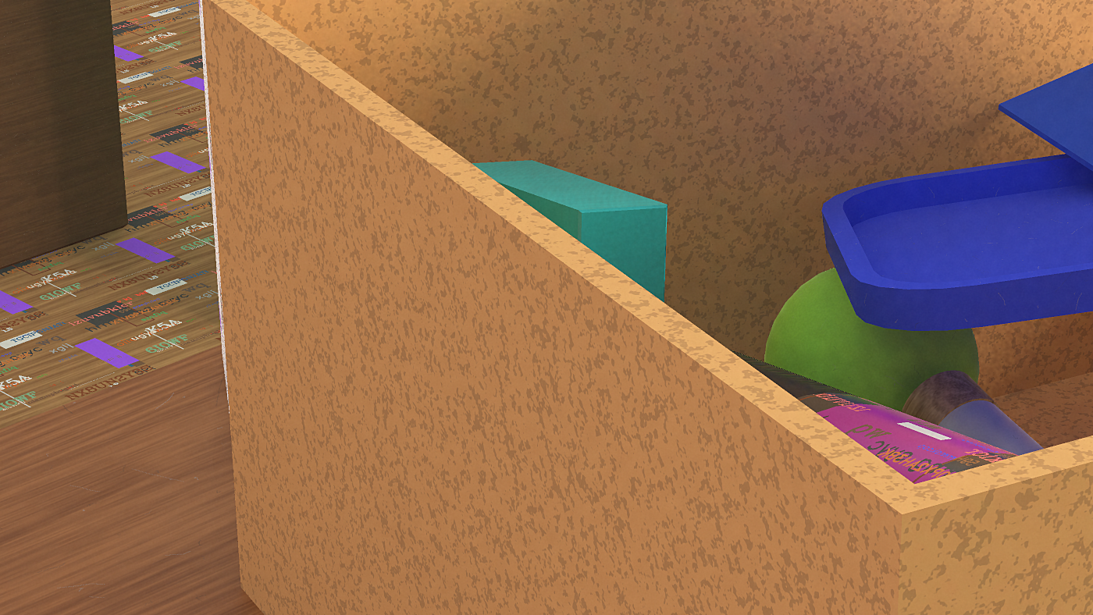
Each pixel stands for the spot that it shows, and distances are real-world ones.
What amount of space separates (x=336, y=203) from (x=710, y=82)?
20.9 centimetres

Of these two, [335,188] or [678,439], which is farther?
[335,188]

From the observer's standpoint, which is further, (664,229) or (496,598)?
(664,229)

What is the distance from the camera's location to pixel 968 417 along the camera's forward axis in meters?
0.930

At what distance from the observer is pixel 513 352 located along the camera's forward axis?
29.58 inches

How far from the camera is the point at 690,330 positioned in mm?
675

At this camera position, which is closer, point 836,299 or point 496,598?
point 496,598

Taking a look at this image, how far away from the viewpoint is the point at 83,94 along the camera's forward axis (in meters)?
2.858

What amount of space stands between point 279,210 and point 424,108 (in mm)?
87

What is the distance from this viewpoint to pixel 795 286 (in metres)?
1.061

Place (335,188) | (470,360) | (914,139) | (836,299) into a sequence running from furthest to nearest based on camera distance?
(914,139), (836,299), (335,188), (470,360)

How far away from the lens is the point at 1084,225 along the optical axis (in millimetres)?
972

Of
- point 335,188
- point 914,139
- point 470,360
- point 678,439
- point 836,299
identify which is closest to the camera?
point 678,439

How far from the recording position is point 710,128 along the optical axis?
1.016 metres

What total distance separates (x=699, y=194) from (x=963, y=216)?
9.5 cm

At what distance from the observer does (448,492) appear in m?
0.812

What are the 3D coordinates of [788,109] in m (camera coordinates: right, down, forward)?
(0.088, -0.072, 1.029)

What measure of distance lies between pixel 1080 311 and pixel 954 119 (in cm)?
20.2

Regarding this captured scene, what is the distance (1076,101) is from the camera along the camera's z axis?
3.411ft

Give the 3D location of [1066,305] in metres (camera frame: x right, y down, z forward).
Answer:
(0.161, -0.001, 0.878)

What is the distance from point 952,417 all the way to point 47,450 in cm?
37.0

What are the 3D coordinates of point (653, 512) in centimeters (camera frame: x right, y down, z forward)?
(2.6, 5.0, 69.5)

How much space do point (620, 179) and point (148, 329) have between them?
5.776 ft
